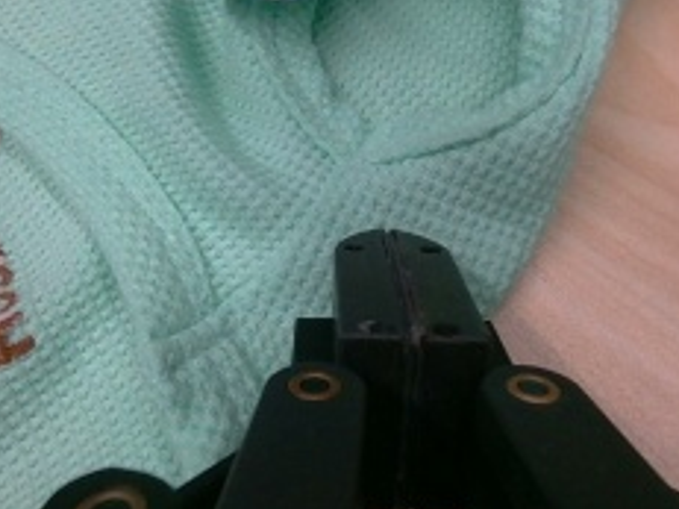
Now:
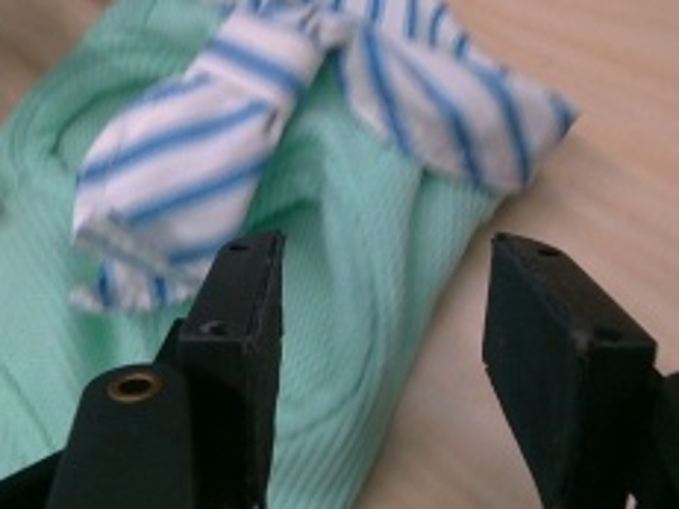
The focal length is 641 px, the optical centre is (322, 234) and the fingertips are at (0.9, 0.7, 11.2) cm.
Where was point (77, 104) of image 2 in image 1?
out of view
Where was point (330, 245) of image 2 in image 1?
out of view
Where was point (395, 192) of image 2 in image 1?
out of view
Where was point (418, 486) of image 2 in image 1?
[615, 217]
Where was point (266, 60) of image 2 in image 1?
out of view
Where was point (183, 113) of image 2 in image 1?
out of view
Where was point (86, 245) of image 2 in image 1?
out of view
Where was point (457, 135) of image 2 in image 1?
out of view
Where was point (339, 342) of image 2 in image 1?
[539, 25]
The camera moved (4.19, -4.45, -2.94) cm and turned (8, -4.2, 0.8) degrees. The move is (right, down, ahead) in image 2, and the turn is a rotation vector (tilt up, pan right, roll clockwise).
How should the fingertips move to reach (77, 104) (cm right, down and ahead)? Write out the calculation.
In image 1: out of view, so can't triangulate
Depth by eye ≈ 20.3 cm
Right of the camera = (x − centre x) × depth / focal length = (77 − 322) × 20.3 / 641 = -7.8 cm
Down from the camera = (y − centre y) × depth / focal length = (104 − 234) × 20.3 / 641 = -4.1 cm
Offset = (right, down, depth) − fingertips = (-7.8, -4.1, 20.3) − (0.9, 0.7, 11.2) = (-8.7, -4.8, 9.1) cm
Between the fingers? no
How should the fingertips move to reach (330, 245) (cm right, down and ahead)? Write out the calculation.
In image 1: out of view, so can't triangulate
Depth by eye ≈ 14.6 cm
Right of the camera = (x − centre x) × depth / focal length = (330 − 322) × 14.6 / 641 = 0.2 cm
Down from the camera = (y − centre y) × depth / focal length = (245 − 234) × 14.6 / 641 = 0.3 cm
Offset = (right, down, depth) − fingertips = (0.2, 0.3, 14.6) − (0.9, 0.7, 11.2) = (-0.7, -0.4, 3.4) cm
Between the fingers? no
